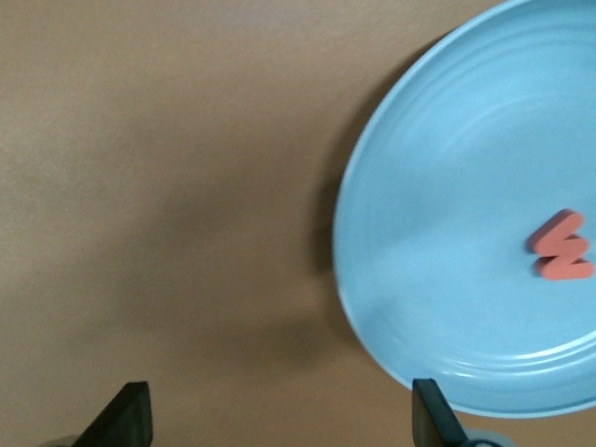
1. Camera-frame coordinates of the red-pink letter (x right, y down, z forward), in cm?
(11.6, 1.0, 20.5)
